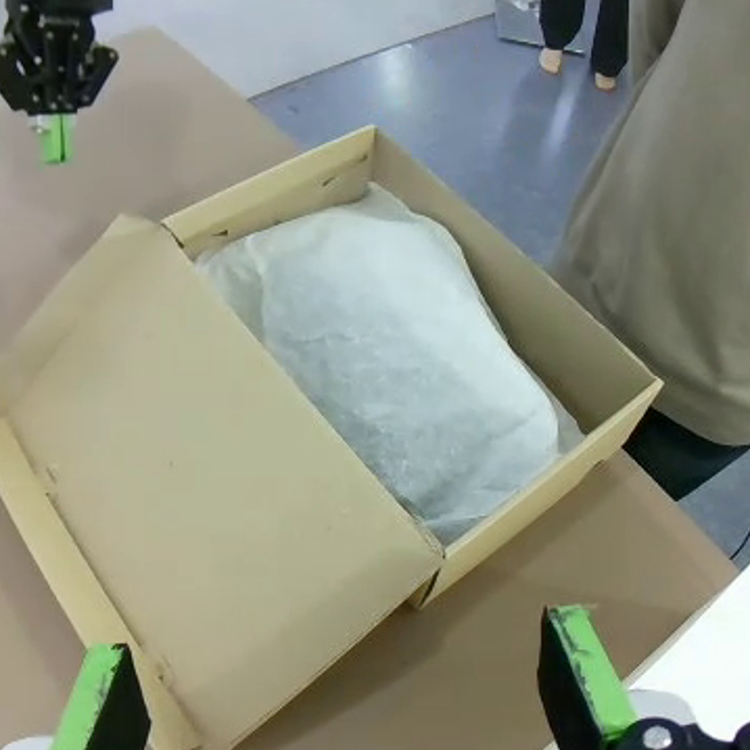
Could you tell me the width of the box? [cm] Just the number.
42.1

Give me the range from the camera to the box. [cm] Just the number.
48.8

